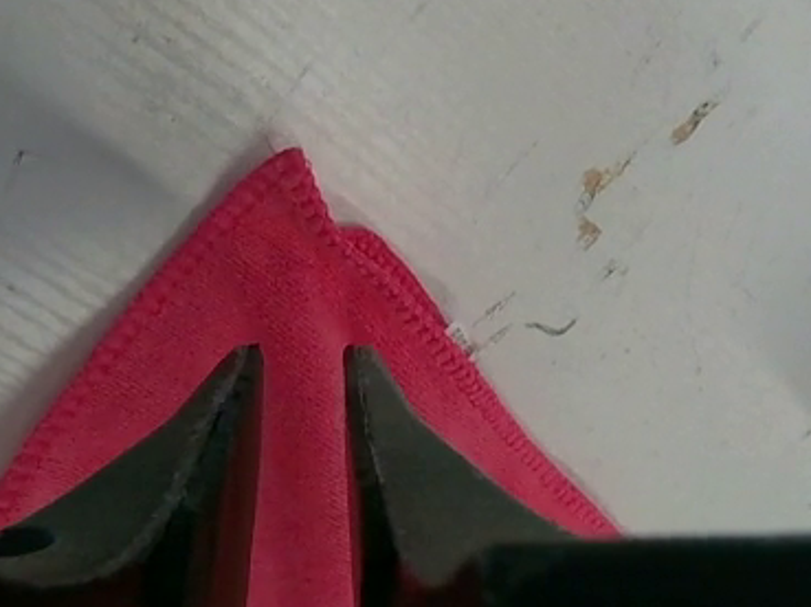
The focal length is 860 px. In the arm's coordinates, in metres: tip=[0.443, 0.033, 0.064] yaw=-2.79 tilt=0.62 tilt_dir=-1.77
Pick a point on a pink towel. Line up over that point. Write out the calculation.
Pink towel: pixel (282, 280)
Going straight down, the gripper lands at: (239, 265)
Error right in the picture ~ 0.010 m
Error up in the picture ~ -0.005 m
Picture right, in the arm's axes = (cos(yaw), sin(yaw)) = (cos(-2.79), sin(-2.79)) = (-0.939, -0.344)
Picture up, in the arm's axes = (-sin(yaw), cos(yaw)) = (0.344, -0.939)
Move = error right * picture right + error up * picture up = 0.010 * (-0.939, -0.344) + (-0.005) * (0.344, -0.939) = (-0.011, 0.001) m
Target = tip + move = (0.443, 0.033) + (-0.011, 0.001) = (0.432, 0.034) m
Distance to move = sqrt((-0.011)**2 + 0.001**2) = 0.011 m
Lined up already (within 0.02 m)? 0.011 < 0.02, so yes
